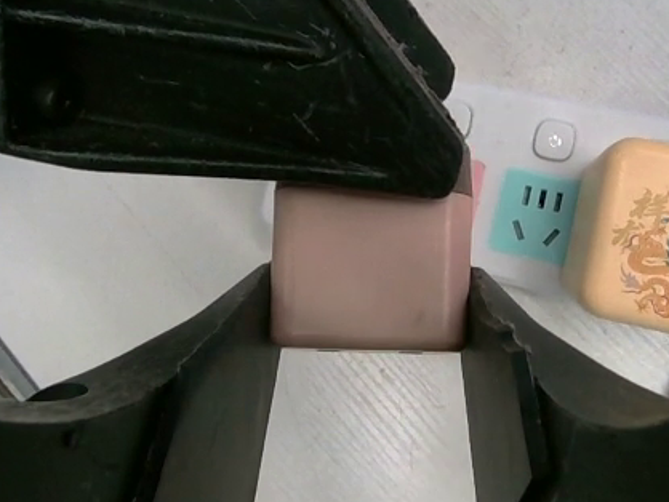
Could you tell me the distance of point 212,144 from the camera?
4.55 inches

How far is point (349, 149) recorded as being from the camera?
0.381 ft

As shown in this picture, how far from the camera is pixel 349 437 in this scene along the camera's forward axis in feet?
0.95

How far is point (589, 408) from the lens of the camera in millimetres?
69

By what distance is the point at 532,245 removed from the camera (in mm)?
243

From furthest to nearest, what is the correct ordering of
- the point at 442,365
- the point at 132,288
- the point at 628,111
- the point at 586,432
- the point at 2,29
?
the point at 132,288 → the point at 442,365 → the point at 628,111 → the point at 2,29 → the point at 586,432

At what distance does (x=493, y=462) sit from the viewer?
10.1 centimetres

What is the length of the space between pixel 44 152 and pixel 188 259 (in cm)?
20.9

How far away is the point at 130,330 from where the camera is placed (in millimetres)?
319

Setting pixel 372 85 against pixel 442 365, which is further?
pixel 442 365

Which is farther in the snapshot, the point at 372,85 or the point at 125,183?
the point at 125,183

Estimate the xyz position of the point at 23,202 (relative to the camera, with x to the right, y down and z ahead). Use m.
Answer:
(-0.159, -0.026, 0.336)

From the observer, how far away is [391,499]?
285mm

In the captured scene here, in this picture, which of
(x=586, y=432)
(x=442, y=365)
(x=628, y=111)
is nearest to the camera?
(x=586, y=432)

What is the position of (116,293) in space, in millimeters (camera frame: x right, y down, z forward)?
(-107, 20, 321)

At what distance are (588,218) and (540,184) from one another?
5.1cm

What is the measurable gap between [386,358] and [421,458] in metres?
0.05

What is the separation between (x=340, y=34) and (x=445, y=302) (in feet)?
0.18

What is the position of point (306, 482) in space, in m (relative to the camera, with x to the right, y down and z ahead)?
(-0.012, 0.105, 0.295)

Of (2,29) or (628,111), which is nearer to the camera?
(2,29)

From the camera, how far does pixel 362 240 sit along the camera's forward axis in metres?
0.13

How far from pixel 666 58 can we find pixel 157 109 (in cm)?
23.6

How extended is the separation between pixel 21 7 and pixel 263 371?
0.08m
